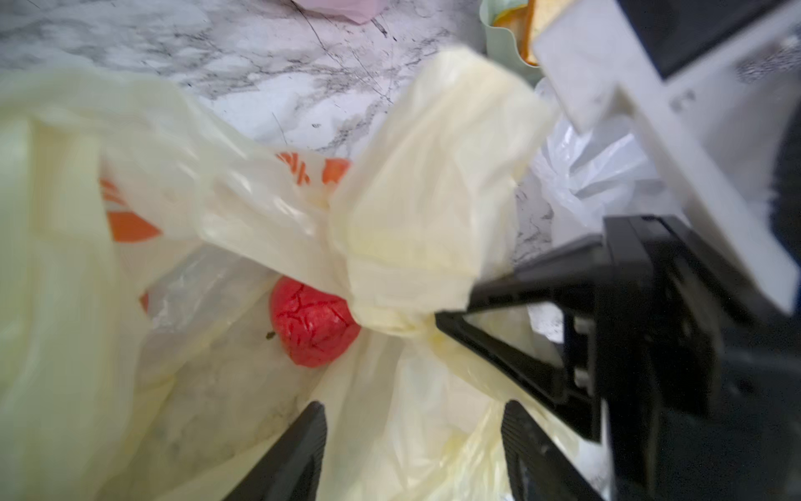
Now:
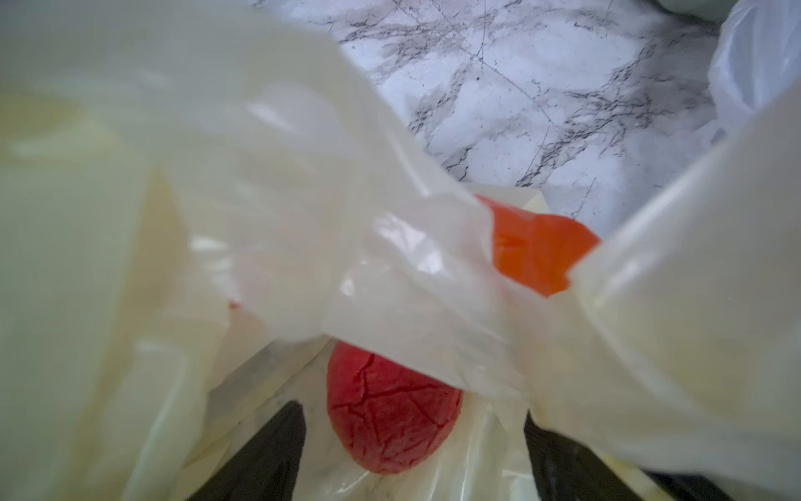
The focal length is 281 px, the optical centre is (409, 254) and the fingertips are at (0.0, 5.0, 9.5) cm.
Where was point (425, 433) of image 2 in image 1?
[337, 328]
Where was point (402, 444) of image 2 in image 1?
[323, 335]
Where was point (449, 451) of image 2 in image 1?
[359, 347]
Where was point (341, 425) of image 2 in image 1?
[283, 325]
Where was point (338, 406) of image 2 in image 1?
[282, 313]
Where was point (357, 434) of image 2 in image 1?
[294, 330]
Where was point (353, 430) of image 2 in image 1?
[292, 328]
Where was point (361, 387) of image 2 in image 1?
[296, 301]
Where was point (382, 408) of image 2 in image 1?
[310, 313]
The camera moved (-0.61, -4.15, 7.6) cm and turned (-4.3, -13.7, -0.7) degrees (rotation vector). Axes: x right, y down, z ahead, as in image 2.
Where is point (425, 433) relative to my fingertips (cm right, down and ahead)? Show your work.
Match in image 1: (337, 328)
Lens distortion: small
With the camera's turn undone = (337, 328) rotated by (4.3, 13.7, 0.7) degrees = (406, 303)
Shift in y = 303 − 433 = -130 px
Pixels from centre = 303 − 254 = 49 px
Depth = (focal length × move down − pixels from centre × move ahead) / shift = (281 × (-4.15) − 49 × 7.6) / (-130) = (-1166.15 − 372.4) / (-130) = -1538.55 / (-130) = 11.8 cm
Right of the camera ≈ 0.7 cm
Down from the camera ≈ 7.0 cm
Offset = (right, down, depth) − fingertips = (0.7, 7.0, 11.8) − (0.0, 5.0, 9.5) = (0.7, 2.0, 2.3) cm
If I closed now, would that point be between the fingertips? no
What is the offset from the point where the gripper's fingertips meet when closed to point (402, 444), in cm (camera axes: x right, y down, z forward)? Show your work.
Match in image 1: (323, 335)
Lens distortion: small
With the camera's turn undone = (323, 335) rotated by (4.3, 13.7, 0.7) degrees = (393, 309)
Shift in y = 309 − 444 = -135 px
Pixels from centre = 309 − 254 = 55 px
Depth = (focal length × move down − pixels from centre × move ahead) / shift = (281 × (-4.15) − 55 × 7.6) / (-135) = (-1166.15 − 418) / (-135) = -1584.15 / (-135) = 11.7 cm
Right of the camera ≈ -0.3 cm
Down from the camera ≈ 7.4 cm
Offset = (right, down, depth) − fingertips = (-0.3, 7.4, 11.7) − (0.0, 5.0, 9.5) = (-0.3, 2.4, 2.2) cm
If I closed now, would that point be between the fingertips? no
